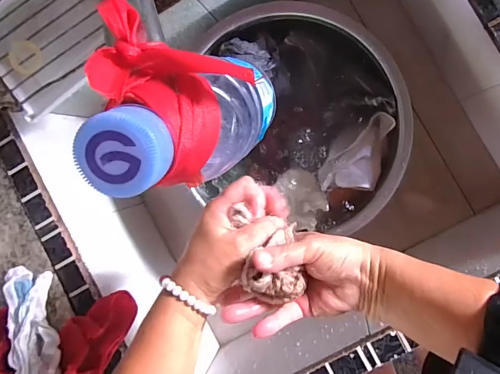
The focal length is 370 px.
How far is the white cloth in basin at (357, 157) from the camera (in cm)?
52.8
